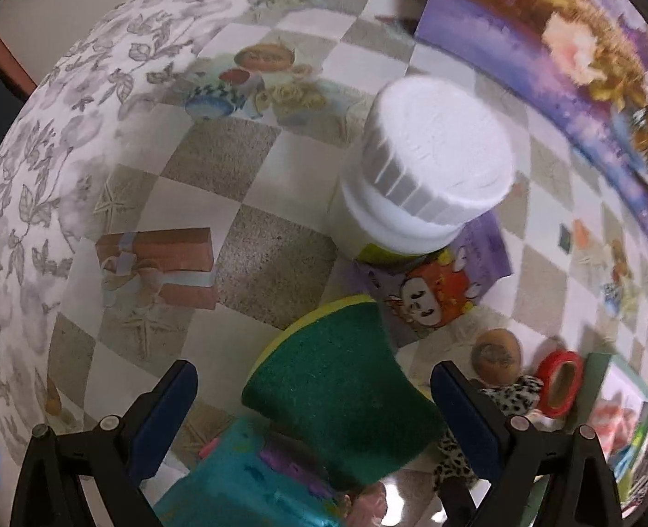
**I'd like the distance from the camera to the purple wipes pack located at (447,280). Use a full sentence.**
The distance from the camera to the purple wipes pack located at (447,280) comes out to 127 mm.

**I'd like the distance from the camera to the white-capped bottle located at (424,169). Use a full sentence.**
The distance from the camera to the white-capped bottle located at (424,169) comes out to 69 mm.

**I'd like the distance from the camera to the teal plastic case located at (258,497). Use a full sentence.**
The distance from the camera to the teal plastic case located at (258,497) comes out to 69 mm.

